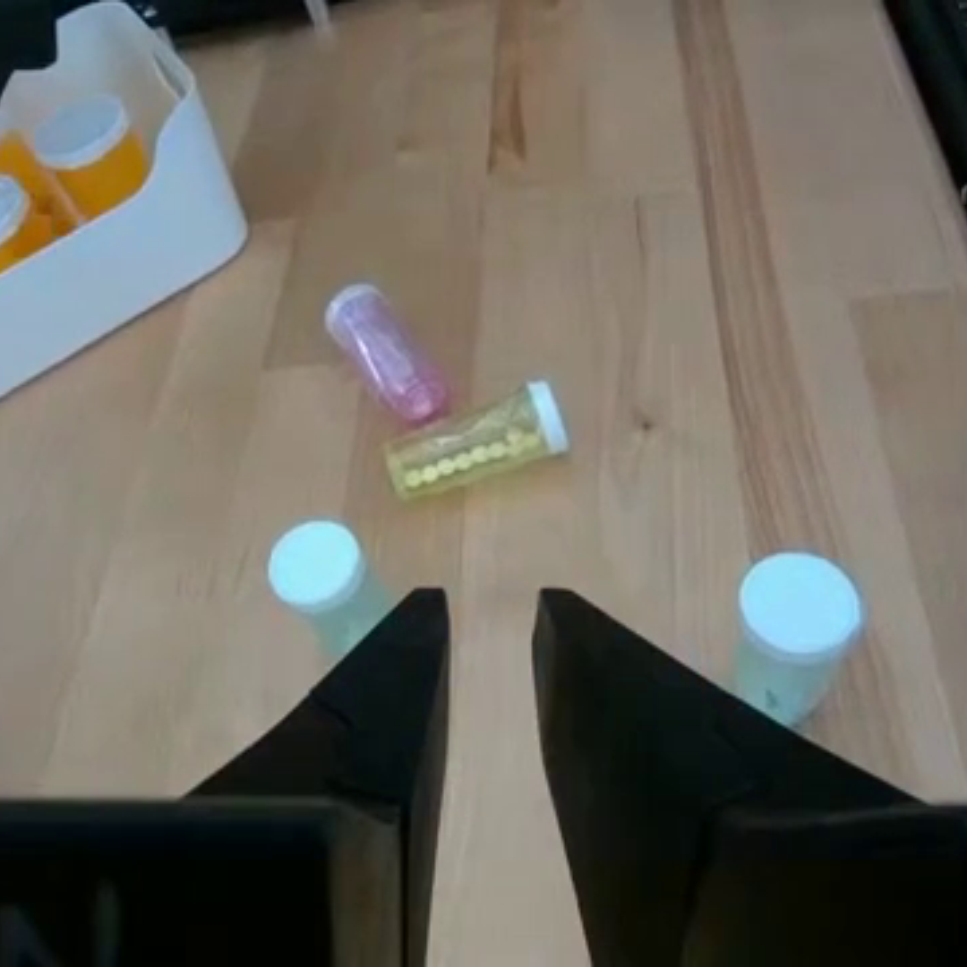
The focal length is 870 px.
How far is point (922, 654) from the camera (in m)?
0.25
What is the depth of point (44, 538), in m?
0.35
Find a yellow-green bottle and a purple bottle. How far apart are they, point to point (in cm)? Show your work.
Yellow-green bottle: pixel (468, 447), depth ≈ 31.1 cm
Purple bottle: pixel (404, 377), depth ≈ 33.4 cm
Gap in the image plane ≈ 3.6 cm
Depth gap = 33.4 - 31.1 = 2.3 cm
Total distance = √(gap in the image plane² + depth gap²) = √(3.6² + 2.3²) = 4.3 cm
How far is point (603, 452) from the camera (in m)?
0.31
